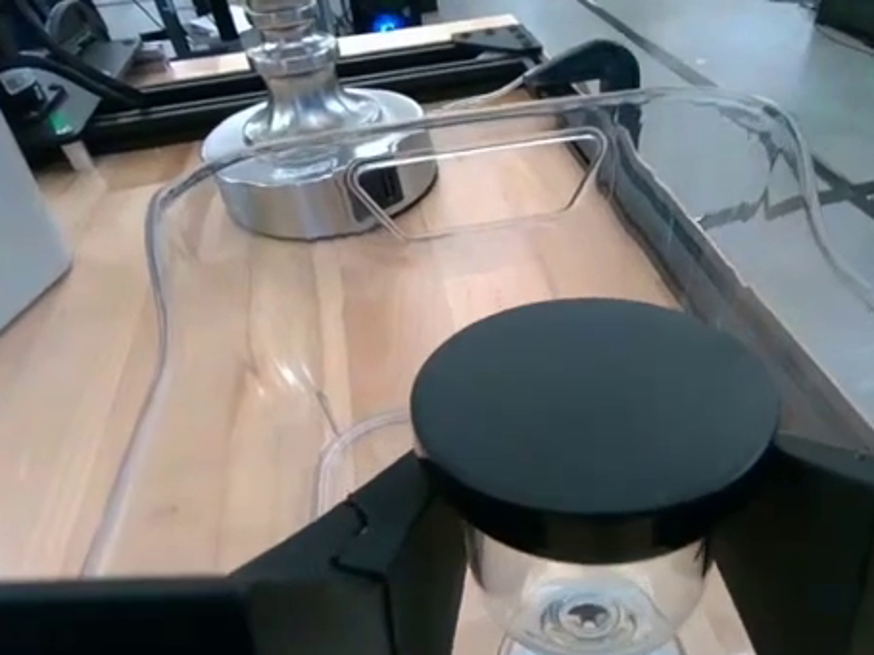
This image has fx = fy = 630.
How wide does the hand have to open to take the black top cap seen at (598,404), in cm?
I'd estimate 4.6 cm.
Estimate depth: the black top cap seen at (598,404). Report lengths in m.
Somewhere near 0.084 m.
